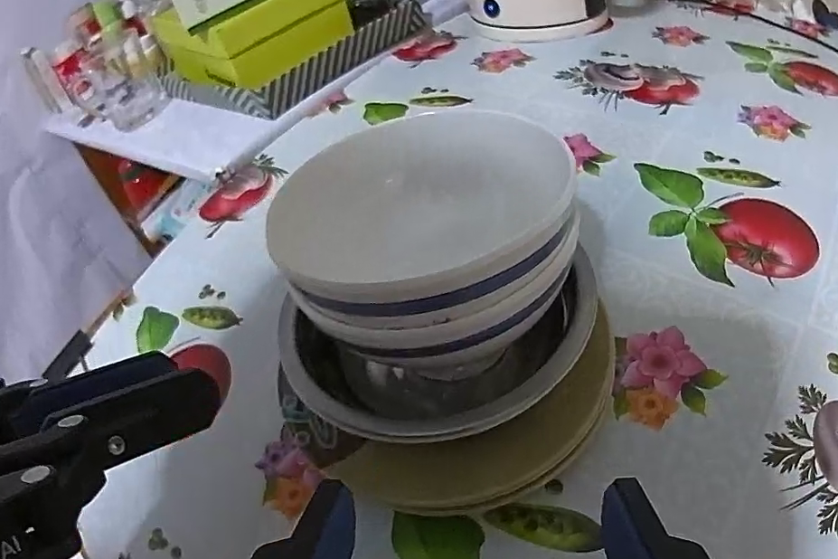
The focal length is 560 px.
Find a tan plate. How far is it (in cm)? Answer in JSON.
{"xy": [476, 473], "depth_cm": 20.0}
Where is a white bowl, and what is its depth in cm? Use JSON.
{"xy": [417, 207], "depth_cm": 20.8}
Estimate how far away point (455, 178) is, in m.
0.21
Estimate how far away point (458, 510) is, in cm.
20.1
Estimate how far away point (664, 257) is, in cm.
29.1
